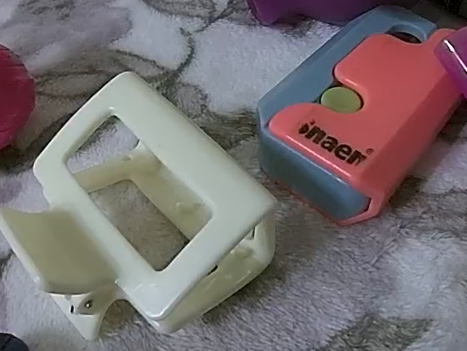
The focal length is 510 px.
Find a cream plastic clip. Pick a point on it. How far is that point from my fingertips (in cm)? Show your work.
Where the fingertips would meet: pixel (244, 326), depth: about 13.1 cm
Cream plastic clip: pixel (74, 253), depth: about 9.6 cm
Ahead = object depth - fingertip depth = 9.6 - 13.1 = -3.5 cm
Right of the fingertips: about -3.3 cm
Down from the fingertips: about -2.3 cm
Distance = sqrt(ahead^2 + right^2 + down^2) = sqrt((-3.5)^2 + (-3.3)^2 + (-2.3)^2) = 5.3 cm
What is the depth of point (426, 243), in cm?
12.3
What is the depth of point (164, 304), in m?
0.093
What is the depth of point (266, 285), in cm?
11.8
